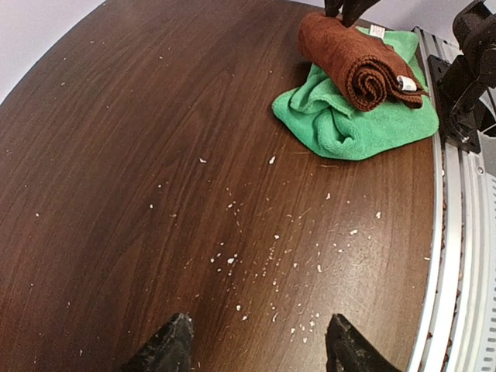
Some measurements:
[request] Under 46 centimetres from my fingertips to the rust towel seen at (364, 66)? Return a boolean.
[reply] True
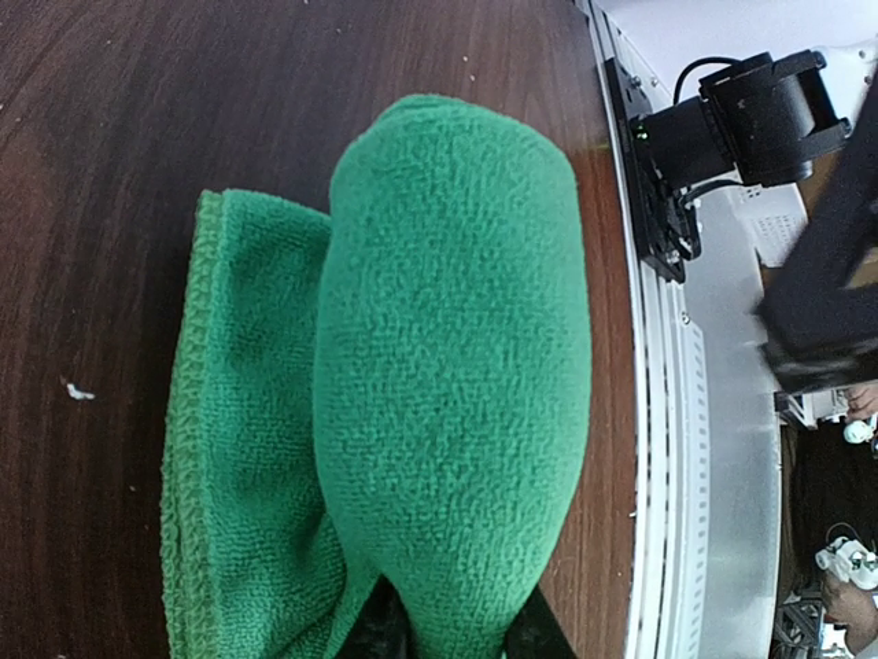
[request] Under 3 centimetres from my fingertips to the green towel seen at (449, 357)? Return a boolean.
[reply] False
